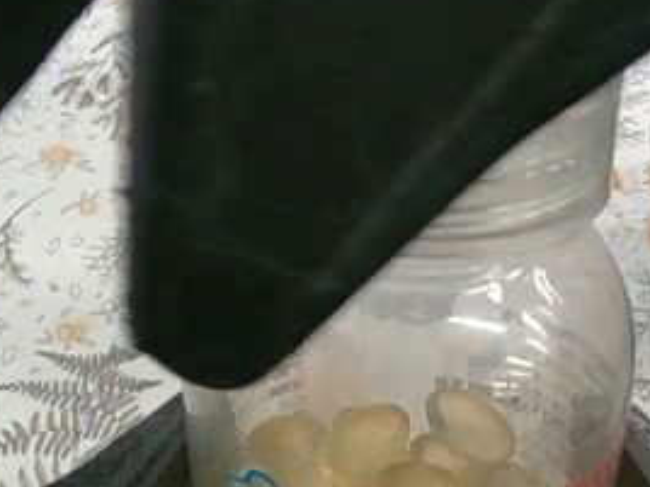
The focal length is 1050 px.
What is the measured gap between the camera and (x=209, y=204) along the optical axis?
0.068 m

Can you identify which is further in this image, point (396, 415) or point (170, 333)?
point (396, 415)

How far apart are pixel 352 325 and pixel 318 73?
33 millimetres

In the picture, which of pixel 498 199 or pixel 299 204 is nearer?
pixel 299 204

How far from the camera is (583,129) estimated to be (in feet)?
0.301

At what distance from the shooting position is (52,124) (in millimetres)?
594

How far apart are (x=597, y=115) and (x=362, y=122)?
0.032 meters

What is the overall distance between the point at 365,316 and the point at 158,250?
0.096ft

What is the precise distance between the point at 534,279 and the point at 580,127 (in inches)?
0.61

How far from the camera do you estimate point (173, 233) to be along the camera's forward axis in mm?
68

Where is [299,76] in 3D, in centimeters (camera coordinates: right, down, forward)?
(-0.1, -1.0, 6.7)

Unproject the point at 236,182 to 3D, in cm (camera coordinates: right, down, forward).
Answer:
(-0.6, -0.4, 6.8)

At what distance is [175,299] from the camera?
71 millimetres

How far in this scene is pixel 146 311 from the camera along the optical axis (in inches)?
2.84

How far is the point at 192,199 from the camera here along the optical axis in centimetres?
6.7

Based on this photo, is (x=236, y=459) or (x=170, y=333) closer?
(x=170, y=333)

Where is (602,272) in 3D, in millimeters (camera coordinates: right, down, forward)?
(29, 3, 105)

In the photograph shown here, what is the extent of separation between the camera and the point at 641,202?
0.571 m

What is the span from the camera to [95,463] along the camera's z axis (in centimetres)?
11.4
